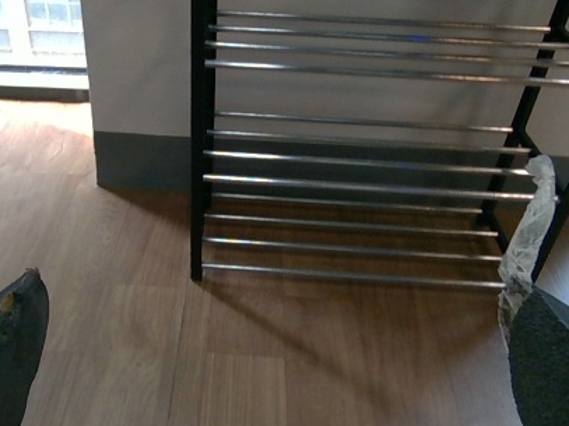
Question: Distance of the spot at pixel (401, 296) from the lens?
Options: 83.4cm | 35.8cm | 54.6cm
Answer: 83.4cm

Question: Distance of the spot at pixel (545, 71) from the lens?
Options: 46.5cm | 26.5cm | 81.5cm
Answer: 81.5cm

Question: Distance of the spot at pixel (55, 398) from the lens?
Options: 7.7cm | 15.7cm | 65.0cm | 32.0cm
Answer: 65.0cm

Question: Distance of the spot at pixel (488, 200) from the lens?
Options: 183.4cm | 330.4cm | 101.8cm | 595.2cm
Answer: 101.8cm

Question: Distance of the spot at pixel (470, 266) from the lens?
Options: 145.9cm | 55.3cm | 237.1cm | 89.8cm
Answer: 89.8cm

Question: Distance of the spot at pixel (83, 152) from the lens?
Options: 628.1cm | 195.5cm | 350.4cm | 109.1cm
Answer: 109.1cm

